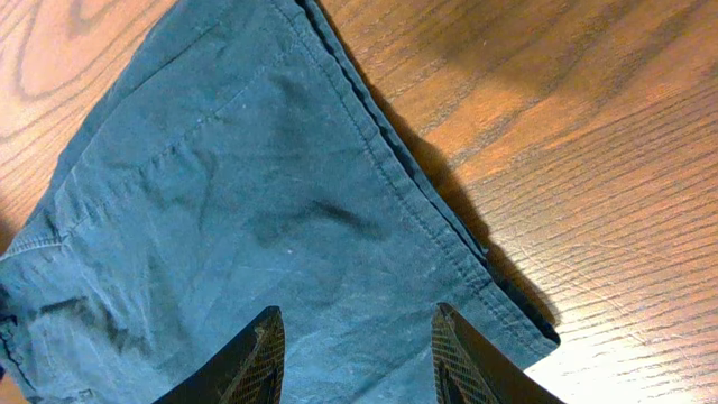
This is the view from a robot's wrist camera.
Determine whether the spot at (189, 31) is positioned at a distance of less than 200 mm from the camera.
Nope.
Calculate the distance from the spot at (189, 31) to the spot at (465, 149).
They're about 20.1 cm apart.
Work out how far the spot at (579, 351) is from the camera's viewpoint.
18.3 cm from the camera.
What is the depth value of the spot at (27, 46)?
Close to 32.2 cm.
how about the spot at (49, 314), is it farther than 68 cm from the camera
Nope.
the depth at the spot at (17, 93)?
34.1 cm or so.
